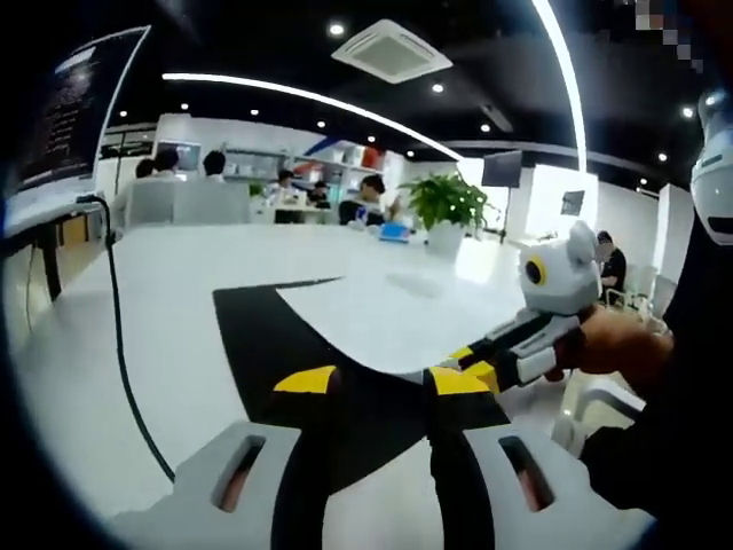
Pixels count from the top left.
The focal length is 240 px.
**Question:** which is deeper the spot at [215, 172] or the spot at [362, 101]
**Answer:** The spot at [362, 101].

**Question:** How far back from the lens is the spot at [378, 127]?
**Answer:** Around 537 cm.

**Question:** Determine whether the spot at [290, 272] or the spot at [341, 89] is closer to the camera.
**Answer:** The spot at [290, 272].

**Question:** Estimate the camera's range to the spot at [379, 133].
**Answer:** Around 572 cm.

**Question:** What's the depth to the spot at [278, 133]?
**Answer:** Around 441 cm.

**Question:** How far do you reckon the spot at [290, 272] is from the spot at [362, 101]?
**Answer:** Around 464 cm.

**Question:** Can you measure the spot at [215, 172] to the spot at [278, 133]?
**Answer:** Around 355 cm.

